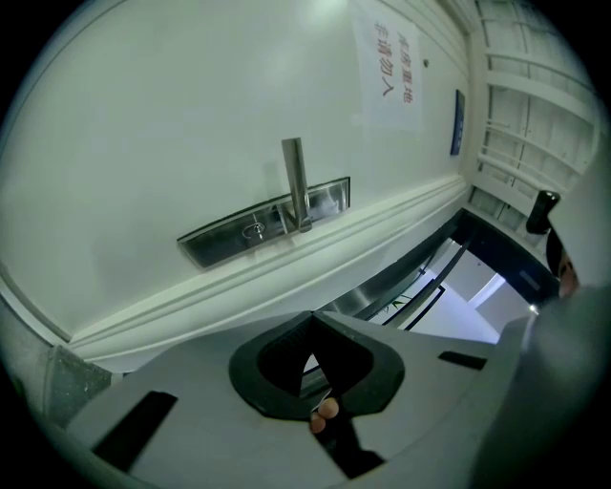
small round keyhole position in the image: (253, 229)
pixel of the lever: (294, 181)
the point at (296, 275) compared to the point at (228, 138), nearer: the point at (228, 138)
